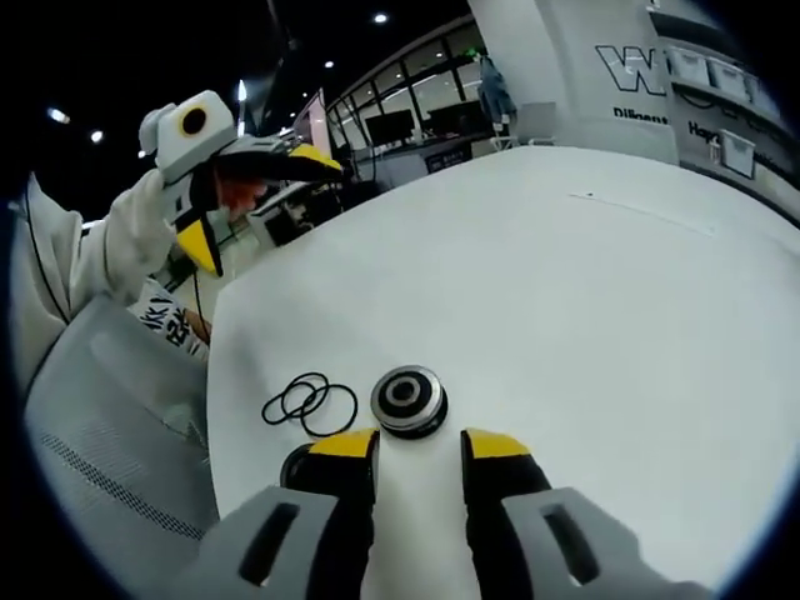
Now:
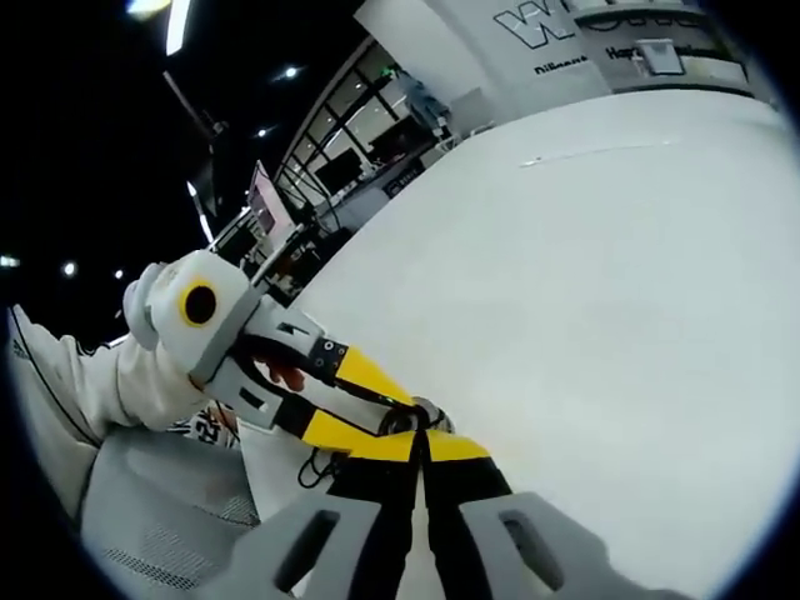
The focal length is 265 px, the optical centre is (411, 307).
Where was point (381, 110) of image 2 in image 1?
[452, 85]
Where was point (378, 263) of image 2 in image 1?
[400, 228]
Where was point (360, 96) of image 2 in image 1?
[437, 65]
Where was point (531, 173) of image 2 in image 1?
[576, 204]
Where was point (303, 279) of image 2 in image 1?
[316, 216]
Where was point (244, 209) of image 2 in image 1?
[284, 129]
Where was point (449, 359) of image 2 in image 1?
[443, 345]
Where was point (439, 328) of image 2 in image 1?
[443, 312]
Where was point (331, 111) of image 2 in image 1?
[404, 69]
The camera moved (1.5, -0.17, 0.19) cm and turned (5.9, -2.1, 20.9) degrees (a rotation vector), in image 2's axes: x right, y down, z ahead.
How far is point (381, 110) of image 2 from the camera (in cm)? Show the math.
Same point in image 1: (452, 85)
Lens distortion: too large to triangulate
Depth by eye ≈ 303.5 cm
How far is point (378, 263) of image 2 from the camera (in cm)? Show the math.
Same point in image 1: (400, 228)
Lens distortion: small
With the camera's turn undone = (400, 228) rotated by (-5.9, 2.1, -20.9) degrees = (388, 264)
Shift in x = 388 − 378 = 10 px
Pixels from centre = 388 − 411 = -23 px
Depth = (focal length × move right − pixels from centre × move ahead) / shift = (265 × 1.5 − (-23) × 0.19) / 10 = (397.5 − (-4.37)) / 10 = 401.87 / 10 = 40.2 cm
